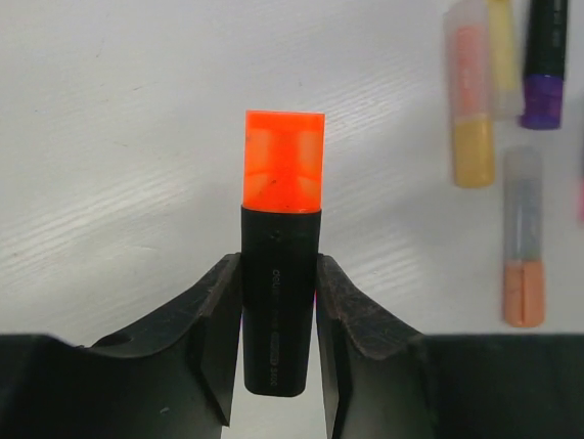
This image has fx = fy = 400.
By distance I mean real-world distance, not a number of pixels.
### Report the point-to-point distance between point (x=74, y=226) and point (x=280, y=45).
Around 6.2 inches.

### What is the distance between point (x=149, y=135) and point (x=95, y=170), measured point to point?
Around 1.4 inches.

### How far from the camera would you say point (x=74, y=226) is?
Around 8.8 inches.

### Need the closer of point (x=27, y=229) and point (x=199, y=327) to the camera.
Point (x=199, y=327).

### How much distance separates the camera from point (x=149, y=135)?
Around 9.0 inches.

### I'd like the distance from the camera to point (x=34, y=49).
Around 8.6 inches.

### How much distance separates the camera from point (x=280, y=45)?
Around 9.3 inches.

